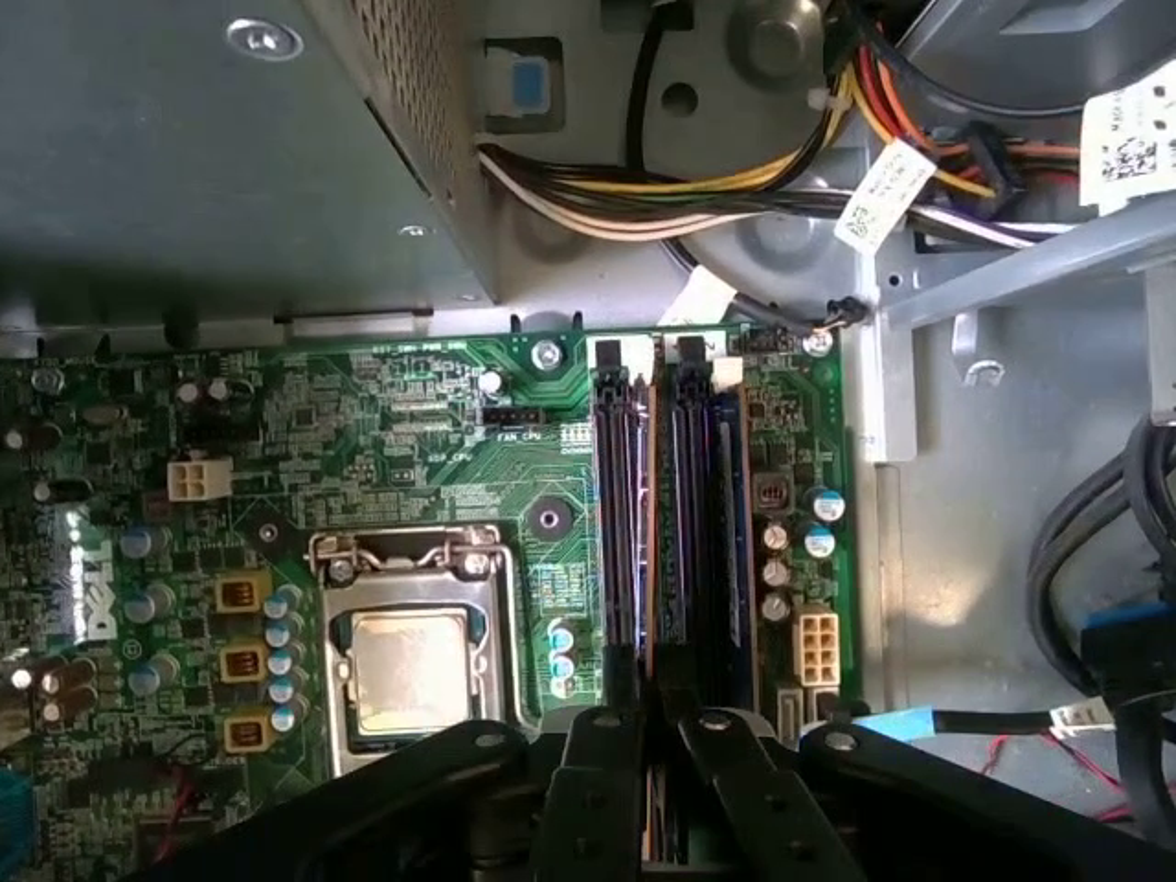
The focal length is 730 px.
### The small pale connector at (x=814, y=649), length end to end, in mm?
21 mm

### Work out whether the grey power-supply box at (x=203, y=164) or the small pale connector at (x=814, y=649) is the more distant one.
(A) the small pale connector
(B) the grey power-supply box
(A) the small pale connector

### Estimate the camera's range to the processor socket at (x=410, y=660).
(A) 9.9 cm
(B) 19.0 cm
(B) 19.0 cm

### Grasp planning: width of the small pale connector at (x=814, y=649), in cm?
1.2 cm

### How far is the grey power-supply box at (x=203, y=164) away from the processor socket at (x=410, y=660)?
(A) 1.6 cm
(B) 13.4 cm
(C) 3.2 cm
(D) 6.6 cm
(B) 13.4 cm

